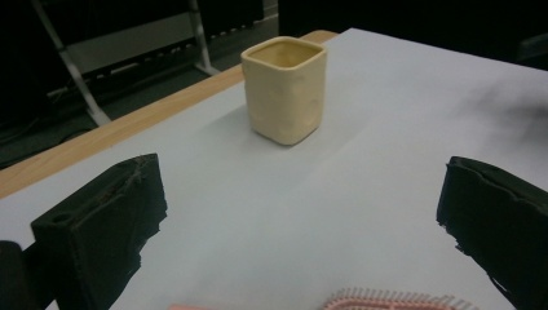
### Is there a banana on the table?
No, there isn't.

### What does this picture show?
It shows a robot gripper's view of a white tabletop with a pale yellow cup on it and a pink bristled object partly visible at the bottom edge.

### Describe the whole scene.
A pale yellow, square-shaped cup with rounded corners stands on a white surface with a wooden edge. Two dark gripper fingers reach in from the left and right, and part of a pink object with thin bristles shows at the bottom. The background is dark, with a light-coloured stand or frame at the upper left.

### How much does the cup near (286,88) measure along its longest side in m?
0.140 meters

